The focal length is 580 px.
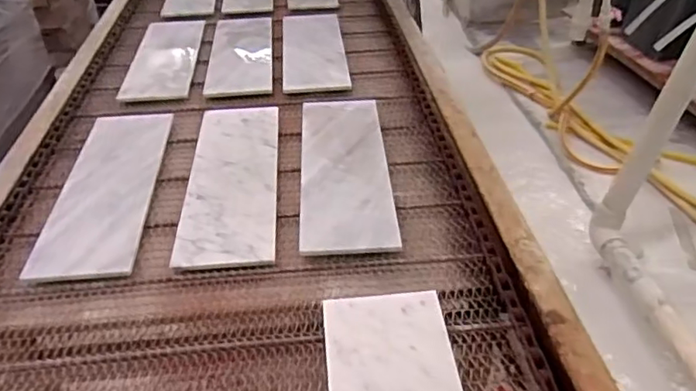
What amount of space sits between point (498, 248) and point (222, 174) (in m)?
0.516

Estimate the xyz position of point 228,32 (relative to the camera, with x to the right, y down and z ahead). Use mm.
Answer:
(-368, -501, 1759)

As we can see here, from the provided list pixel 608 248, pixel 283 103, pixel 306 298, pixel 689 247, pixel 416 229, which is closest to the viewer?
pixel 306 298

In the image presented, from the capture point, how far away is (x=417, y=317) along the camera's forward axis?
76.9 centimetres

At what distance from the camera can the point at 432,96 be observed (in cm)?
135.8

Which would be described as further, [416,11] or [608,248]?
[608,248]

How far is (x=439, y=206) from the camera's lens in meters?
1.003

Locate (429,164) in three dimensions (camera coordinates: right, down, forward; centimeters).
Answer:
(15.7, -6.0, 111.6)

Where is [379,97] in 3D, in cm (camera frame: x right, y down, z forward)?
(7.6, -23.5, 137.7)

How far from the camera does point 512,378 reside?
719mm

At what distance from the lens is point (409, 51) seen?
63.37 inches

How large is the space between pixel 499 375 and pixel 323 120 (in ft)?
2.245

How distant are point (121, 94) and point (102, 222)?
0.528 m

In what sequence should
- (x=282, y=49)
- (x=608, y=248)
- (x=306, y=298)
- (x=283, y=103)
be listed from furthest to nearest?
(x=608, y=248) > (x=282, y=49) > (x=283, y=103) > (x=306, y=298)

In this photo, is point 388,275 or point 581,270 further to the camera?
point 581,270

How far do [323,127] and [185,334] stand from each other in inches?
21.89

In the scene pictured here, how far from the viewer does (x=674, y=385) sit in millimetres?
1725

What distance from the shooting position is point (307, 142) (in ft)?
3.809

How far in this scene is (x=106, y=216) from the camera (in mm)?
983

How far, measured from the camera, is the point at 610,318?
2003 millimetres

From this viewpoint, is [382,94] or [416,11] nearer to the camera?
[382,94]

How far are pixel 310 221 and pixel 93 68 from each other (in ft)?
3.176

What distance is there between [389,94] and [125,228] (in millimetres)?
701
